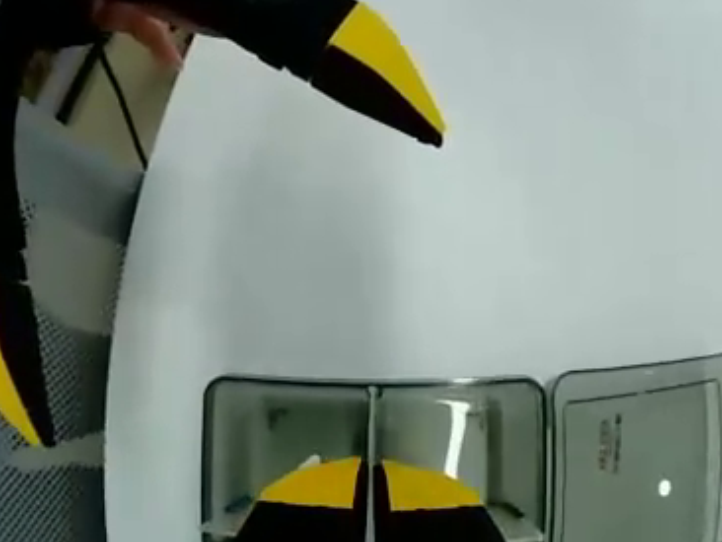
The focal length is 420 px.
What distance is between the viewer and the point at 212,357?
18.2 centimetres

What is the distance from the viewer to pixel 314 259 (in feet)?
0.641

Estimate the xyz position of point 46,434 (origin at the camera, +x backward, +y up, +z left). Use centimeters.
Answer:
(-8.2, -4.3, 8.4)

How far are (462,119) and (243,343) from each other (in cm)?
16.6

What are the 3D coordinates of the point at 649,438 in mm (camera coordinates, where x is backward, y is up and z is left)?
(-130, -68, -117)

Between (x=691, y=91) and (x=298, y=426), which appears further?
(x=691, y=91)

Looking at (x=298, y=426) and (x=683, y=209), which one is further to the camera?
(x=683, y=209)

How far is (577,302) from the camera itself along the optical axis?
0.588ft

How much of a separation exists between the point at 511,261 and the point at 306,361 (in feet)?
0.345

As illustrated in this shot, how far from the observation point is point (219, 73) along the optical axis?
0.247 metres

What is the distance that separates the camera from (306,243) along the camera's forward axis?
0.651 ft

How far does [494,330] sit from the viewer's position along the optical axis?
0.584 ft

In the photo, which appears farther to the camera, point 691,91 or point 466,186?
point 691,91

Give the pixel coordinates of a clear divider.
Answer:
(369, 420)

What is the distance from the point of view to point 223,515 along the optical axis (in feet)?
0.401

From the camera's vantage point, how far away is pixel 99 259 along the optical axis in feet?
0.674

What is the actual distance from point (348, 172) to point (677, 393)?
7.49 inches

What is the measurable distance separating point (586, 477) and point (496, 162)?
0.158 meters
